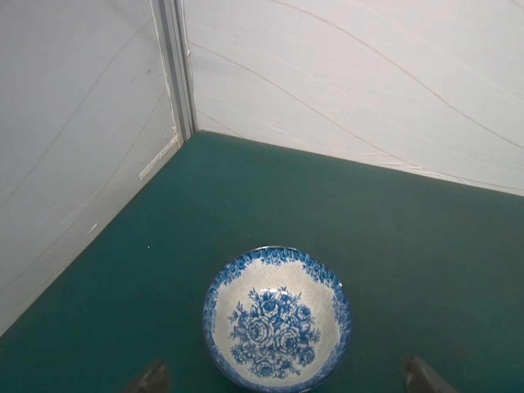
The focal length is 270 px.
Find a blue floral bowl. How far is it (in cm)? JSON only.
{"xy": [275, 311], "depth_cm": 25.6}
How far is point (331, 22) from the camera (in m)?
0.363
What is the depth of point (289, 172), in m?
0.438
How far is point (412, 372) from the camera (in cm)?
9.3
